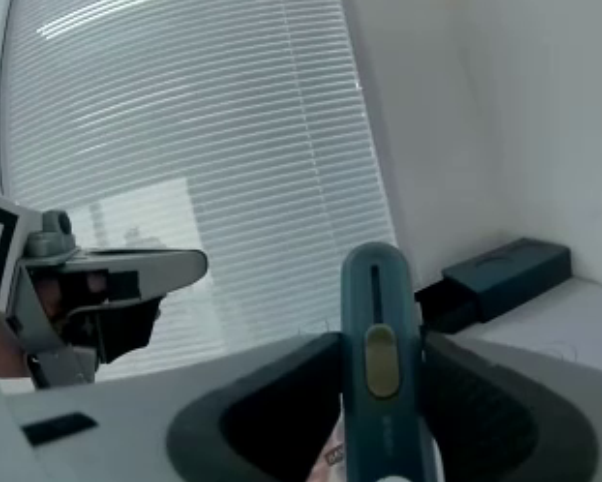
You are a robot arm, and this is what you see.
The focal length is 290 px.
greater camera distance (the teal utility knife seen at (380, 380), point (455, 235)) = point (455, 235)
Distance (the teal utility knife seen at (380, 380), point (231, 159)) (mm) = 677
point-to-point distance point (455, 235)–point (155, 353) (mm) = 848
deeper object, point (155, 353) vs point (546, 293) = point (155, 353)
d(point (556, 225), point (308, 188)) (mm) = 566
